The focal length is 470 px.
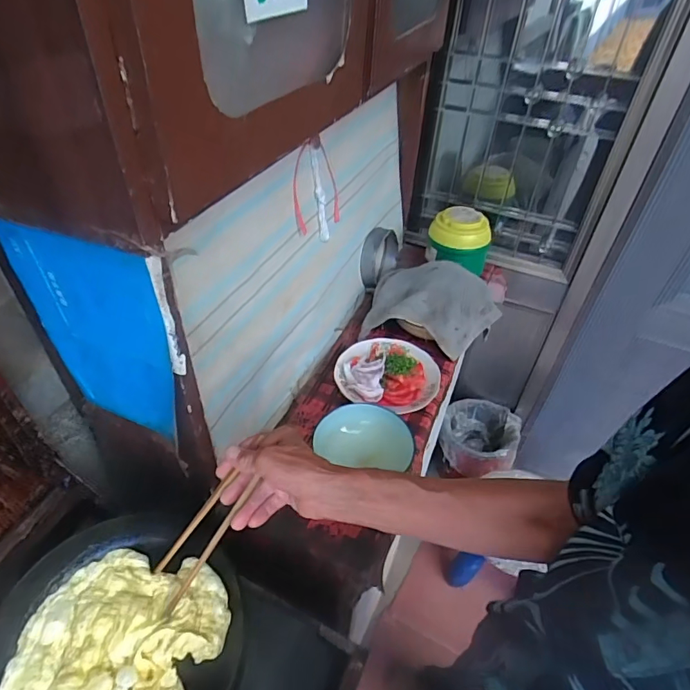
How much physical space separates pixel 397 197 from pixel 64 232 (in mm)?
861

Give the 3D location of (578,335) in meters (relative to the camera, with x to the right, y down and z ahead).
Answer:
(0.613, -0.023, 1.254)

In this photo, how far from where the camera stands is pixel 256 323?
0.72 meters

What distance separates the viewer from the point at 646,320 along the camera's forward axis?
1.17 meters

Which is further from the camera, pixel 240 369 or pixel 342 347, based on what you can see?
pixel 342 347

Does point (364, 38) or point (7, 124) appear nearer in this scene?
point (7, 124)

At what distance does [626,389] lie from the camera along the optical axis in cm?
123.7

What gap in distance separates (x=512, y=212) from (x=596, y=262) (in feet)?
0.77

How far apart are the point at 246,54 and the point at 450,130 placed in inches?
32.97

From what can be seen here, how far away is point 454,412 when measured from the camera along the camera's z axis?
60.42 inches

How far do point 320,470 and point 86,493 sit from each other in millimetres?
365

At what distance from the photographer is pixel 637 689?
0.23 metres

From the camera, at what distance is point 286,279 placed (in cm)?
77.7

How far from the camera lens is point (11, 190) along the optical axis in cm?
43.8

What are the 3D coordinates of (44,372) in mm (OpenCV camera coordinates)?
(-408, 38, 632)

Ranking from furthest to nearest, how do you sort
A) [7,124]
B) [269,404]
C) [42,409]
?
[269,404]
[42,409]
[7,124]

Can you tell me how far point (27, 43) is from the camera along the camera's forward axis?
0.33 m

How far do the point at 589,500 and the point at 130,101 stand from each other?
472 mm

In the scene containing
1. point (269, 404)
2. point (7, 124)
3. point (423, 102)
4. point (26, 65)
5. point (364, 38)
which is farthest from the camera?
point (423, 102)

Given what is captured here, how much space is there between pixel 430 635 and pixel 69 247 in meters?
1.29

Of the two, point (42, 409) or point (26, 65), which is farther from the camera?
point (42, 409)

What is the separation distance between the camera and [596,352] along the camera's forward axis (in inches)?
48.87

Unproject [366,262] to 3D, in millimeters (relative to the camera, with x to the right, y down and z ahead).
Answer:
(48, -184, 1067)
